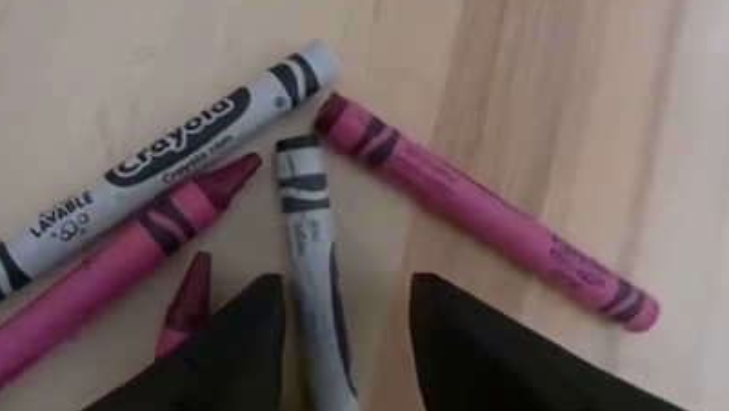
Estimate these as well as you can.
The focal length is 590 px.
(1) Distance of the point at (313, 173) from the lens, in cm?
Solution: 10.6 centimeters.
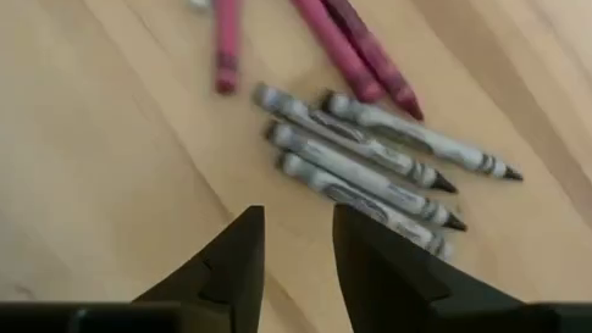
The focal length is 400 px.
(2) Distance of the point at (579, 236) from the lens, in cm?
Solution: 18.2 centimeters.
